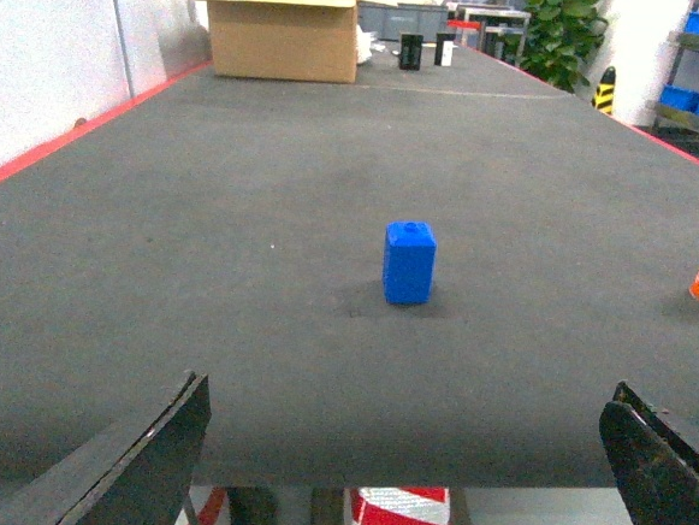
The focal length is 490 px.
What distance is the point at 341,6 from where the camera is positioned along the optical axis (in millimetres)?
1421

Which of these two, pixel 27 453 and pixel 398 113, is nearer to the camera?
pixel 27 453

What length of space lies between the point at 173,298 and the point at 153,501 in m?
0.44

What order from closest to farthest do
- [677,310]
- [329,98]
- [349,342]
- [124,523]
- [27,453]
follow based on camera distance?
[124,523]
[27,453]
[349,342]
[677,310]
[329,98]

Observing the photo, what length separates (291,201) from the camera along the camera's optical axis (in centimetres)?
72.8

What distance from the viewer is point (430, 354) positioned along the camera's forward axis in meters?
0.43

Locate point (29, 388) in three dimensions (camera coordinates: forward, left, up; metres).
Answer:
(0.394, 0.255, -0.101)

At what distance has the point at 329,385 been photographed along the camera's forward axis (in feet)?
1.32

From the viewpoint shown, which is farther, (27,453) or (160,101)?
(160,101)

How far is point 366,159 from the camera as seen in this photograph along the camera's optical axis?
36.03 inches

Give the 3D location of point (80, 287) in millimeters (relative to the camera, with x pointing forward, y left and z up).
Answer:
(515, 281, -26)

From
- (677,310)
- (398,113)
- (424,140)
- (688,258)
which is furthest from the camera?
(398,113)

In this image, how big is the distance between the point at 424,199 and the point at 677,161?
2.113ft

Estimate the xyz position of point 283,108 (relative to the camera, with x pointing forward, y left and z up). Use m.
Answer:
(1.247, 0.169, 0.391)

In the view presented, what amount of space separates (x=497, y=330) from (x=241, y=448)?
258mm

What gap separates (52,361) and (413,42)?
5.927 ft

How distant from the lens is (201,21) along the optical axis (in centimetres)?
185.7

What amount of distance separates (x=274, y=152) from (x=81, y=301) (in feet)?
1.71

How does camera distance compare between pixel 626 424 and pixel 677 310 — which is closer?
pixel 626 424

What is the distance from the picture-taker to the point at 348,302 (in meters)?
0.50

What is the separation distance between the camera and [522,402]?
392mm

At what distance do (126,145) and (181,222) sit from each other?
39.1 cm

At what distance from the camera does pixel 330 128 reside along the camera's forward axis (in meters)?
1.10
